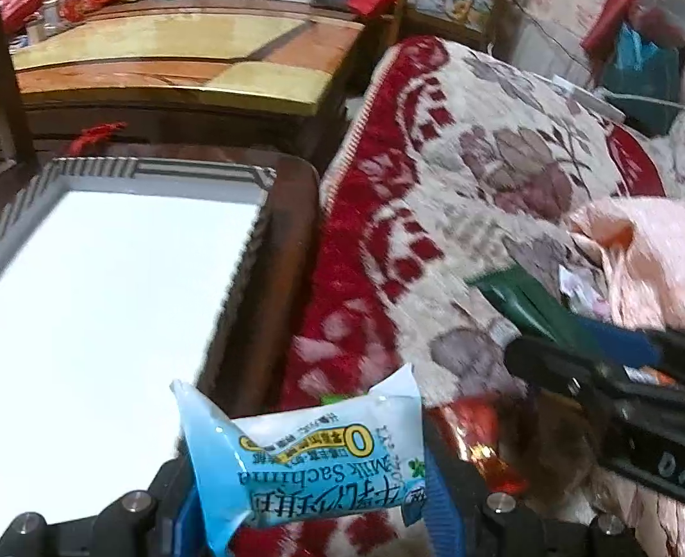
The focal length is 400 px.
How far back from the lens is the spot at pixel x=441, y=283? 315 millimetres
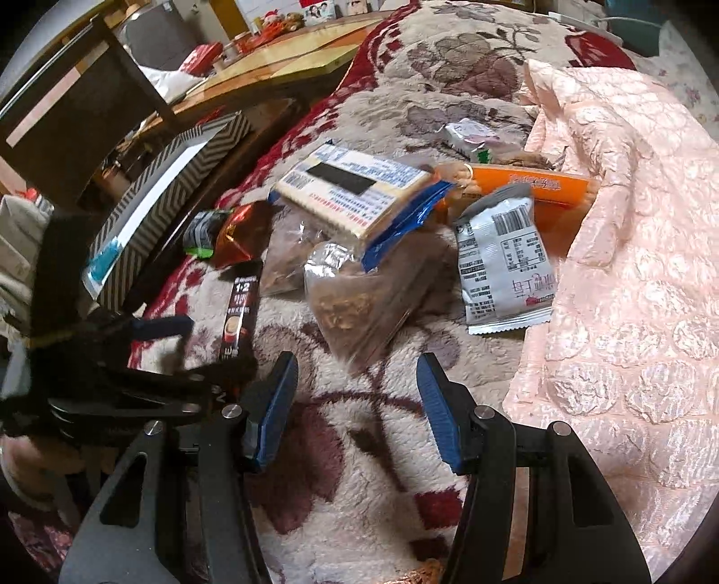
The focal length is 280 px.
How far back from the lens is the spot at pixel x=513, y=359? 147 millimetres
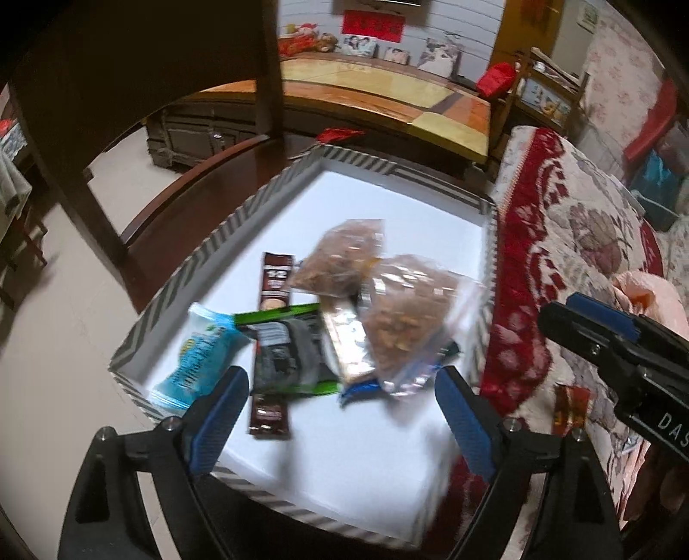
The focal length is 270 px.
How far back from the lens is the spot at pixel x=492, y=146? 1058 millimetres
